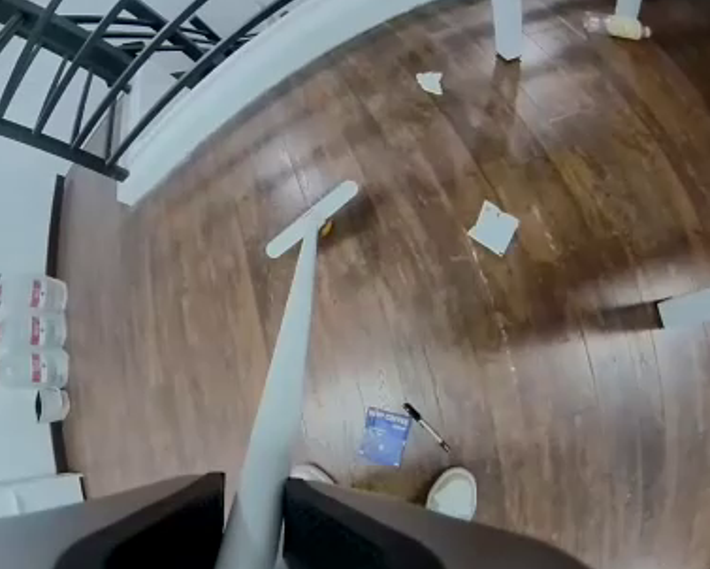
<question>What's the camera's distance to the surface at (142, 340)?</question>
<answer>~94cm</answer>
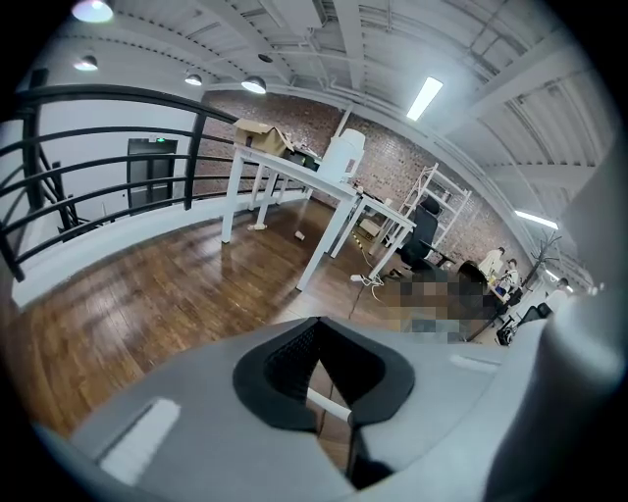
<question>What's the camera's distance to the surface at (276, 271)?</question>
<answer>~113cm</answer>
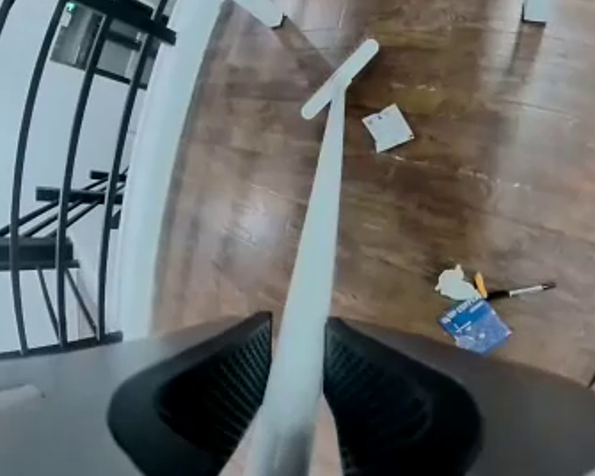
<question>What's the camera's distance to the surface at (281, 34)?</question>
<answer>~70cm</answer>
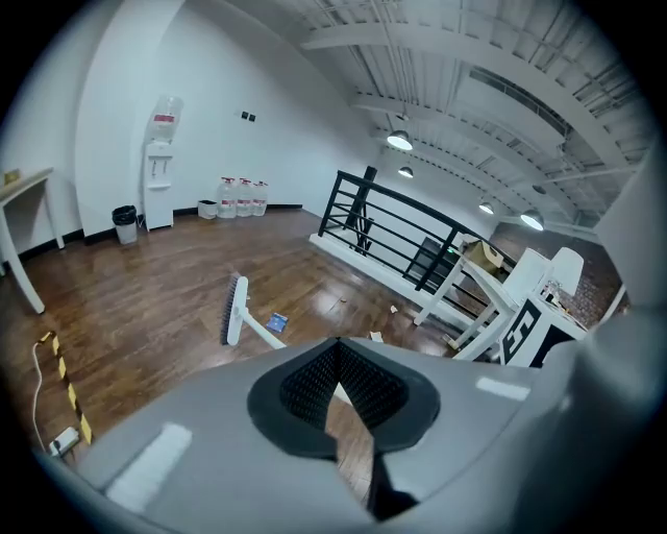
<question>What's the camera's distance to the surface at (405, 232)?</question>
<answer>~550cm</answer>
